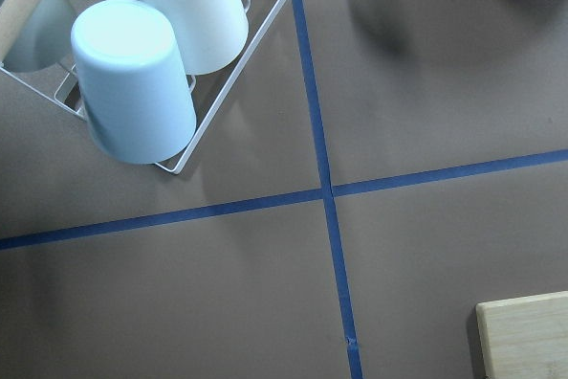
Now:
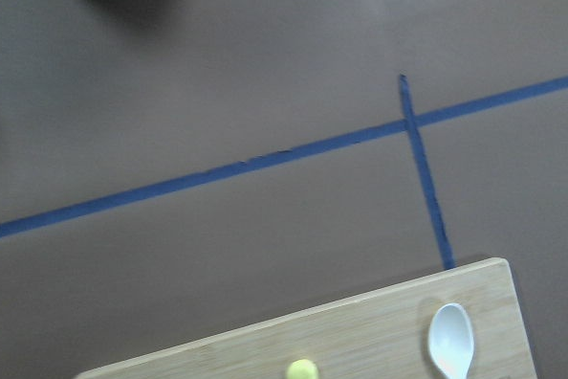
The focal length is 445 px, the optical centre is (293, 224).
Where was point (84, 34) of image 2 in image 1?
[497, 25]
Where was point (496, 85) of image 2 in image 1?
out of view
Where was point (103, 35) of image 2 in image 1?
[512, 26]
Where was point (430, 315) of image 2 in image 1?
out of view
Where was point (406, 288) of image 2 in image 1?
out of view
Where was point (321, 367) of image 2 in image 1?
out of view
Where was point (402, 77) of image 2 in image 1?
out of view
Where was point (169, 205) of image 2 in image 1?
[560, 170]
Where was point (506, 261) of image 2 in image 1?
out of view
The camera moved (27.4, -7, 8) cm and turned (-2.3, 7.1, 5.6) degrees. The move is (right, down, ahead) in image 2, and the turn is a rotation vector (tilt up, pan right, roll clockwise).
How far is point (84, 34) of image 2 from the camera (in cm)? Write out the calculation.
In image 1: (497, 25)
Lens distortion: small
Corrected for the turn = (497, 25) rotated by (2.3, -7.1, -5.6) degrees = (417, -3)
Parallax in x = 417 - 84 = 333 px
Pixels from centre = 417 - 293 = 124 px
Depth = (focal length · move right - pixels from centre · move ahead) / parallax = (445 · 27.4 - 124 · 8) / 333 = (12193 - 992) / 333 = 11201 / 333 = 33.6 cm
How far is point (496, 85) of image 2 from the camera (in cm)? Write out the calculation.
In image 1: out of view, so can't triangulate
Estimated depth ≈ 35.8 cm
